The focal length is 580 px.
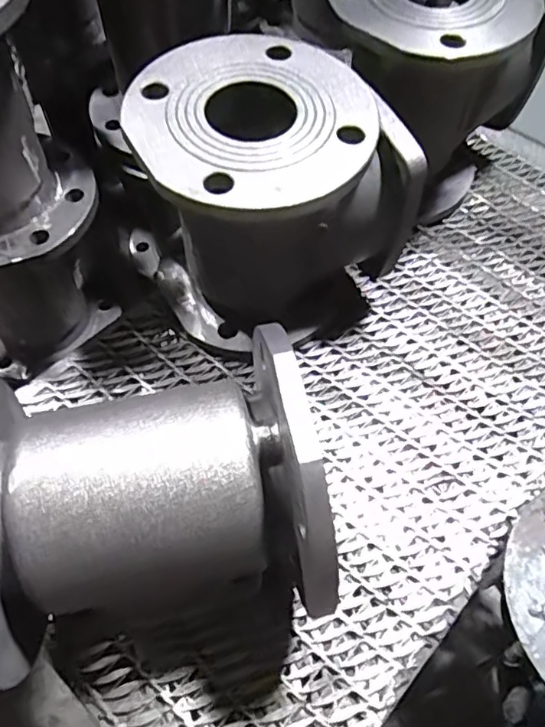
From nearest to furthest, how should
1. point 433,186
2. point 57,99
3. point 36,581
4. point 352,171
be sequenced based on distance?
point 36,581 → point 352,171 → point 433,186 → point 57,99

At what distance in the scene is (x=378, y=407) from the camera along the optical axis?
514 mm

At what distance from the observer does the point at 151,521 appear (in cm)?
30.4

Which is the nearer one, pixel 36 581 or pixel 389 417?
pixel 36 581

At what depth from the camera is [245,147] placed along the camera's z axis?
0.388m

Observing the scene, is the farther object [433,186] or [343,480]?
[433,186]

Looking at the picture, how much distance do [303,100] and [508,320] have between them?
0.961ft

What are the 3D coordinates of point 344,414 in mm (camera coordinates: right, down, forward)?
(64, 45, 511)

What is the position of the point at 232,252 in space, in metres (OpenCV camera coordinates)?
(-0.034, -0.092, 0.480)

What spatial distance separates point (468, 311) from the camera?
563 millimetres

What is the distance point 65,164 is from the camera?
60.1 cm

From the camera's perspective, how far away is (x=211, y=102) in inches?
16.20

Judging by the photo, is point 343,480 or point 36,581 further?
point 343,480

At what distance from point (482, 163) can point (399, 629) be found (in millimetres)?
505

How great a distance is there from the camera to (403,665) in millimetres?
403

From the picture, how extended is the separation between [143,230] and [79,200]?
0.278 metres

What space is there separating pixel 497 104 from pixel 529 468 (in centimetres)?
35.0

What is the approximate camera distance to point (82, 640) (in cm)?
41.7

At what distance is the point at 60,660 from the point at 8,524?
171 millimetres

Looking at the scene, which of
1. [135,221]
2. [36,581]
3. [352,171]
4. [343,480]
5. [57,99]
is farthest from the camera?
[135,221]

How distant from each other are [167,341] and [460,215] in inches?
13.35

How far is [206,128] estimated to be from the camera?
0.397 meters

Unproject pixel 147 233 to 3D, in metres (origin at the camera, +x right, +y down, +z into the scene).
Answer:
(-0.186, -0.193, 0.855)
